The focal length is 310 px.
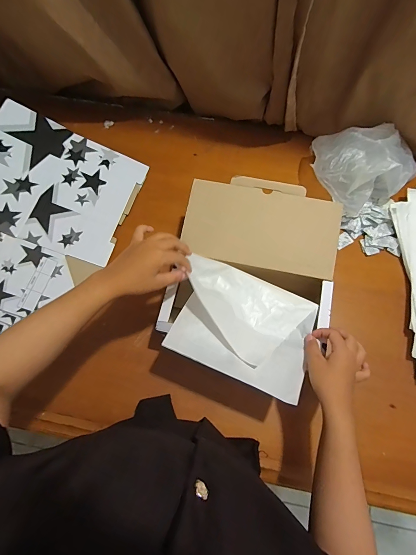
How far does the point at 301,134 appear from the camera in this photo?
77.0 centimetres

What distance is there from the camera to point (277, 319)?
1.662 ft

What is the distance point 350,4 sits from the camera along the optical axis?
48.7 cm

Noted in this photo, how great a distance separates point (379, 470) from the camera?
1.711 feet

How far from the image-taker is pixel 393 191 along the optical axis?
0.641m

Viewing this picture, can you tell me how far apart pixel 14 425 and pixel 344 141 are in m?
0.820

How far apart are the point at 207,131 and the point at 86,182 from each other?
327mm

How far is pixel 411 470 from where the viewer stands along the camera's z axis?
0.515m

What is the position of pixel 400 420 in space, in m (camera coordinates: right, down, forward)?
(0.340, 0.253, 0.544)

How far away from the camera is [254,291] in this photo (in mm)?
526

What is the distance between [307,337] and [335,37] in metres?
0.522

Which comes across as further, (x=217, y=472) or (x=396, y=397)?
(x=396, y=397)

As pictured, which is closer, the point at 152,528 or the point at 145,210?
the point at 152,528

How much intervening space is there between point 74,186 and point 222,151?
1.181 ft

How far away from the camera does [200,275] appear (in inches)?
20.36

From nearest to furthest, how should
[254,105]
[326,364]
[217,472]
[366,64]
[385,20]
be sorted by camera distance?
[217,472] → [326,364] → [385,20] → [366,64] → [254,105]

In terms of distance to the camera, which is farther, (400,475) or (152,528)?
(400,475)

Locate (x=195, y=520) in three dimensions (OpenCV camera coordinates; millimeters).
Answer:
(-10, 183, 232)

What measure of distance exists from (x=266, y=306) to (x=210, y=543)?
0.340 meters

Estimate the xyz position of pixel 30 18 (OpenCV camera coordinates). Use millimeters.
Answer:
(-339, -494, 588)

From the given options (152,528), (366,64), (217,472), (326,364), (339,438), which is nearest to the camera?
(152,528)

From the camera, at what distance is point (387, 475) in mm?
515

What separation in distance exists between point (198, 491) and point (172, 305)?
0.303m
